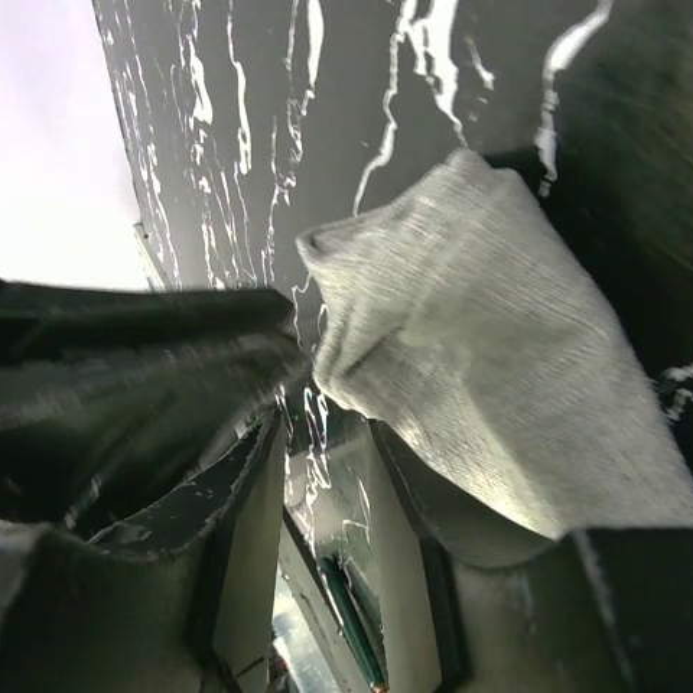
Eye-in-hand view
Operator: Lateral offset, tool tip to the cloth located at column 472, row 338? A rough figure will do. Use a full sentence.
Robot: Seen from the wrist camera, the cloth is offset from the fingertips by 3cm right.
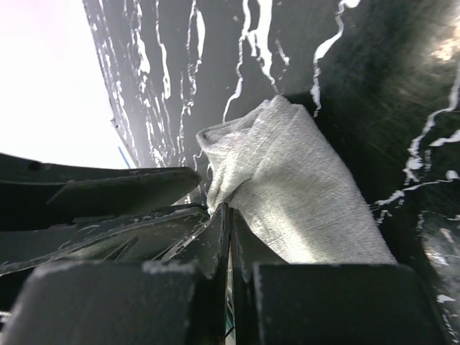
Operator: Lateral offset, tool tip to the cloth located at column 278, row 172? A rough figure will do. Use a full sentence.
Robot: Seen from the wrist camera, the cloth is offset from the fingertips by 2cm right.
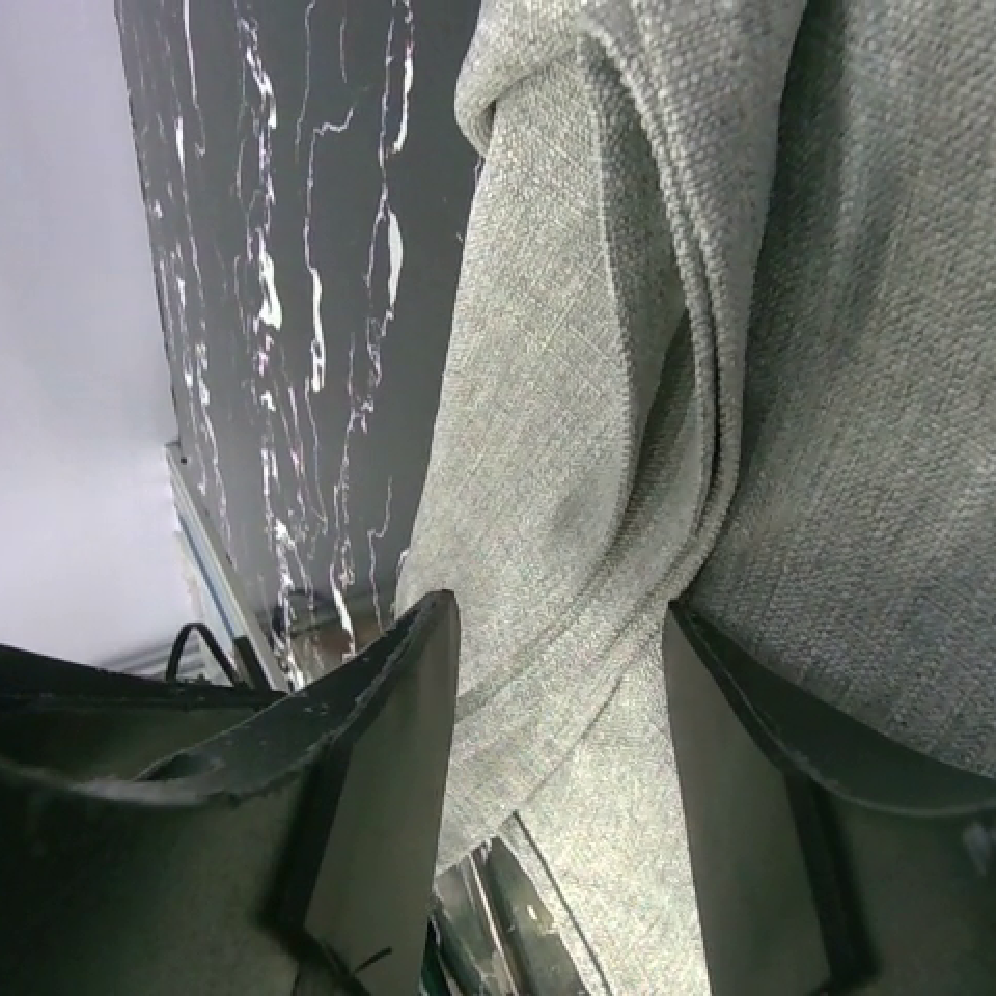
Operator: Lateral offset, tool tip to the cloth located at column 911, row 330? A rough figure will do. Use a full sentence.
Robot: Seen from the wrist camera, the cloth is offset from the fingertips by 4cm right.
